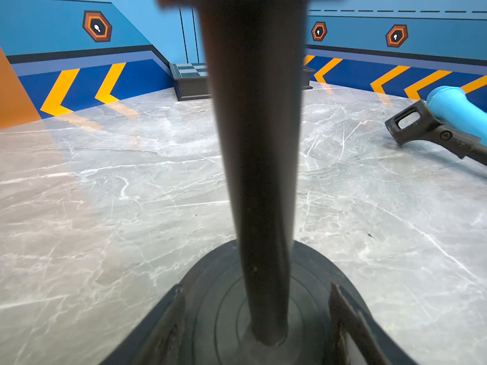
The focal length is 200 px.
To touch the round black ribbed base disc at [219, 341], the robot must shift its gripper 1.8 cm to the left, 1.4 cm down and 1.1 cm back.
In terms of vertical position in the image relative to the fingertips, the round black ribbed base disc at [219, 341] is further down.
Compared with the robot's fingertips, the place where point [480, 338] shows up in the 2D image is lower.
